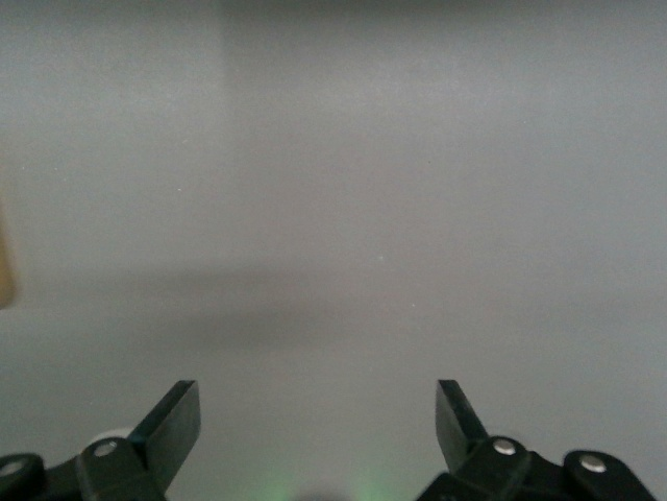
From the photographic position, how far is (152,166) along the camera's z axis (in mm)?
536

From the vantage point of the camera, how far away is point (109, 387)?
0.616m

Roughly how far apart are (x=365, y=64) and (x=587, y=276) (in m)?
0.434

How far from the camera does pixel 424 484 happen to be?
0.670 m

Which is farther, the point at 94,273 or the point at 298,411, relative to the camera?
the point at 298,411

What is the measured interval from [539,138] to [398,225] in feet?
0.719

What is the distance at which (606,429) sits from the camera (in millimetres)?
648

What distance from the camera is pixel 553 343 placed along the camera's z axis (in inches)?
24.00

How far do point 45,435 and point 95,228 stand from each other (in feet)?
1.178

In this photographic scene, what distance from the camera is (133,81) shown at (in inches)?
20.08

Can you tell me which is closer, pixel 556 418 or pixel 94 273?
pixel 94 273

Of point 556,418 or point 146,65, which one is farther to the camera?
point 556,418

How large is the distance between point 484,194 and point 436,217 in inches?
2.83

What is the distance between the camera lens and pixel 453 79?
51.5 cm

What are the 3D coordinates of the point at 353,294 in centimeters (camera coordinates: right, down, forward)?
(2.6, 6.2, 58.5)

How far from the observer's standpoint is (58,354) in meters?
0.602

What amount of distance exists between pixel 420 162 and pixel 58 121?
0.477 metres

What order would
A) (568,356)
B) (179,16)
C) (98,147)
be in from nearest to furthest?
(179,16) → (98,147) → (568,356)

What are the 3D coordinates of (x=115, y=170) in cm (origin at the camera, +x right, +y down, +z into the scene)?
(-29.6, -10.9, 53.7)

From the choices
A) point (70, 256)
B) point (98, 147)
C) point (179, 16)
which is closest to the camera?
point (179, 16)

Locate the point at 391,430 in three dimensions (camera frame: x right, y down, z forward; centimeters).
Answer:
(8.8, 28.5, 64.3)

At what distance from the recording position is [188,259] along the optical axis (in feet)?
1.865
